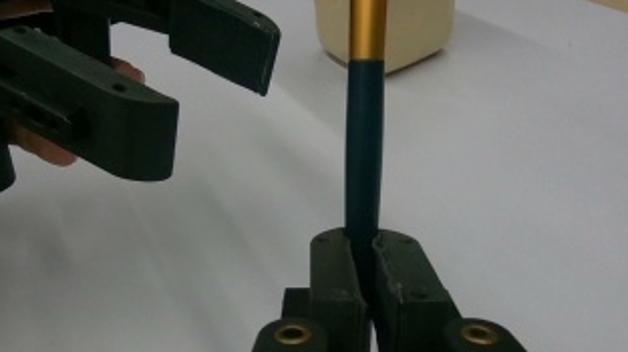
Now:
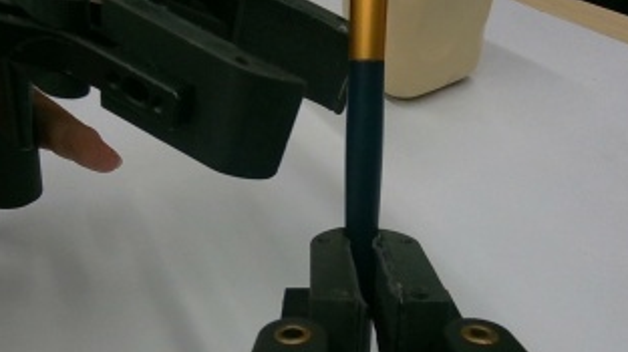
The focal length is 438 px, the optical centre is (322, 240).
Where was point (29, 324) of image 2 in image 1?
[11, 307]
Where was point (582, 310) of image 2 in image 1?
[548, 268]
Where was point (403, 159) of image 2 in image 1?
hidden
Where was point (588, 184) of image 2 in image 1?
[559, 146]
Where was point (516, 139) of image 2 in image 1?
[489, 108]
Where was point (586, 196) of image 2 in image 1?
[557, 158]
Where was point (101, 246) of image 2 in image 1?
[81, 231]
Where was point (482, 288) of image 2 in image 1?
[449, 252]
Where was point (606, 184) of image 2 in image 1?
[578, 146]
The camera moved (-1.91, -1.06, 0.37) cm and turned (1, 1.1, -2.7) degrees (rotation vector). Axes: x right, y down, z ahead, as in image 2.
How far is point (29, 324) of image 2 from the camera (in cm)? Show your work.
Same point in image 1: (11, 307)
Lens distortion: small
Without the rotation = (11, 307) rotated by (-1, -1.1, 2.7) degrees = (-6, 301)
Shift in x = -6 - 29 = -35 px
Pixels from centre = -6 - 322 = -328 px
Depth = (focal length * move right - pixels from centre * move ahead) / shift = (438 * (-1.91) - (-328) * 0.37) / (-35) = (-836.58 - (-121.36)) / (-35) = -715.22 / (-35) = 20.4 cm
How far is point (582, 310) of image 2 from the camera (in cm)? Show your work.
Same point in image 1: (548, 268)
Lens distortion: small
Without the rotation = (548, 268) rotated by (-1, -1.1, 2.7) degrees = (536, 286)
Shift in x = 536 - 582 = -46 px
Pixels from centre = 536 - 322 = 214 px
Depth = (focal length * move right - pixels from centre * move ahead) / shift = (438 * (-1.91) - 214 * 0.37) / (-46) = (-836.58 - 79.18) / (-46) = -915.76 / (-46) = 19.9 cm
